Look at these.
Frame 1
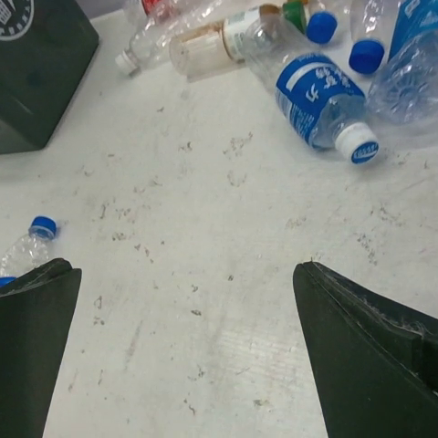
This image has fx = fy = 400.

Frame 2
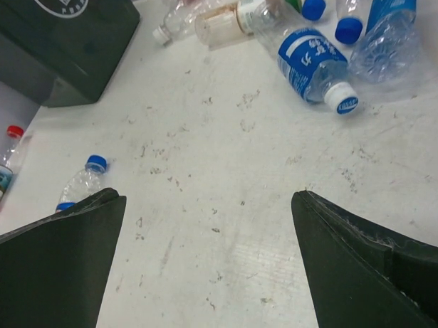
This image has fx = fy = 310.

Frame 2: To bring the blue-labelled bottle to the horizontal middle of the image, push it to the left.
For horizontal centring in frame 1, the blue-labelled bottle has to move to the left.
